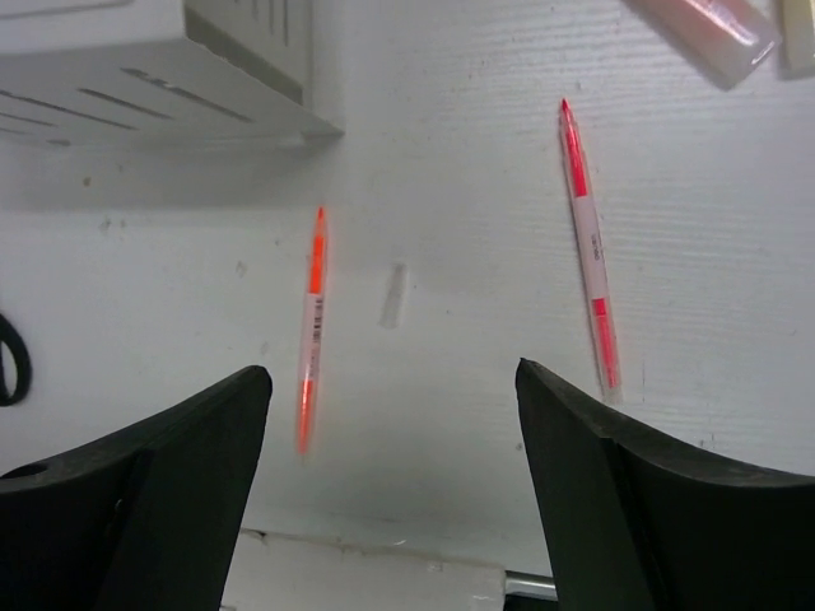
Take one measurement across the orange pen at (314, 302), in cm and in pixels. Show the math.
Actual size ≈ 14.0 cm
Edges: (301, 453), (323, 207)
Size in the image = √((323 − 301)² + (453 − 207)²) = 247 px
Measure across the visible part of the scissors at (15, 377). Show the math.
Actual size ≈ 4.8 cm
Edges: (15, 331), (15, 404)
Size in the image = 404 − 331 = 73 px
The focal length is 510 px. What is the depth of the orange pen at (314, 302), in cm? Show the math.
Distance = focal length × actual size / size in the image = 510 × 14.0 / 247 = 28.9 cm
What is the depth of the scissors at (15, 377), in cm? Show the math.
Distance = focal length × actual size / size in the image = 510 × 4.8 / 73 = 33.5 cm
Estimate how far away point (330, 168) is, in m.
0.26
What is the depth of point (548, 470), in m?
0.12
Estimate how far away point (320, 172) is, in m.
0.26
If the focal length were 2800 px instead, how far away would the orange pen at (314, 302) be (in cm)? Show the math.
Distance = focal length × actual size / size in the image = 2800 × 14.0 / 247 = 158.7 cm
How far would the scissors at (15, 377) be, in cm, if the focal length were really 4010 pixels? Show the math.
Distance = focal length × actual size / size in the image = 4010 × 4.8 / 73 = 263.7 cm
